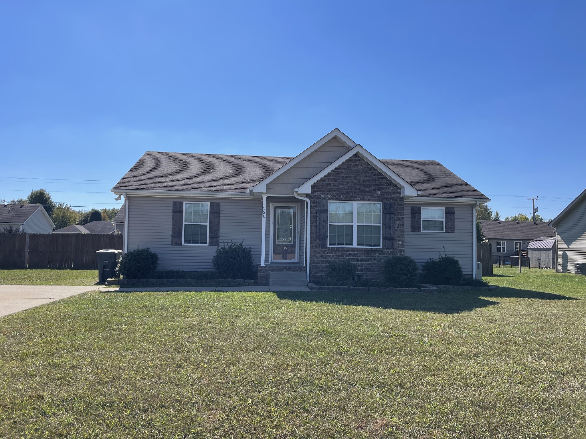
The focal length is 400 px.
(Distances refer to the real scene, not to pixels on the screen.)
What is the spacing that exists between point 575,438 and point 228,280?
35.5 ft

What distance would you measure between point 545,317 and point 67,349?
27.4 feet

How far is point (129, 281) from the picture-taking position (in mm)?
12906

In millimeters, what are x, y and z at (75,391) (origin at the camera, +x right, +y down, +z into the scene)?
(-2080, 1655, 3838)

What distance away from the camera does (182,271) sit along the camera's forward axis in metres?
14.5

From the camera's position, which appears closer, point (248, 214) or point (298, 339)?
point (298, 339)

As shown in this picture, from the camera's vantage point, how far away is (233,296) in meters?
10.2

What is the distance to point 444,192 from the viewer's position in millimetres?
15477

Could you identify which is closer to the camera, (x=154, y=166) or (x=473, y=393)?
(x=473, y=393)

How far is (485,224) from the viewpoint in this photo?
47.7 m

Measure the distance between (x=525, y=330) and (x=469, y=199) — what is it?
934cm

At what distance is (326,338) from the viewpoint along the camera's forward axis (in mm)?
5906

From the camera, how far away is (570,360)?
509 centimetres

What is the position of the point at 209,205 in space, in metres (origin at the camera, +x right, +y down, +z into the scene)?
(-3.08, -0.50, 14.82)

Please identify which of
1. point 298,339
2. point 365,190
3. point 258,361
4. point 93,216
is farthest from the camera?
point 93,216

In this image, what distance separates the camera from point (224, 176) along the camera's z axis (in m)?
15.9

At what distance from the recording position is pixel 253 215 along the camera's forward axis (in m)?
15.0

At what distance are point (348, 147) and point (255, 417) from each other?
11482mm

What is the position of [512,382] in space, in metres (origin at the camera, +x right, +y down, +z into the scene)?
(2.36, 1.75, 4.30)

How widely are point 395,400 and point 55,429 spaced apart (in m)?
2.93

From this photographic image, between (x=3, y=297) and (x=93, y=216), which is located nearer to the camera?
(x=3, y=297)

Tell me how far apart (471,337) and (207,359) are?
4.00 metres

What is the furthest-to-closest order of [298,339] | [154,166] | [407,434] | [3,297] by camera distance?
1. [154,166]
2. [3,297]
3. [298,339]
4. [407,434]
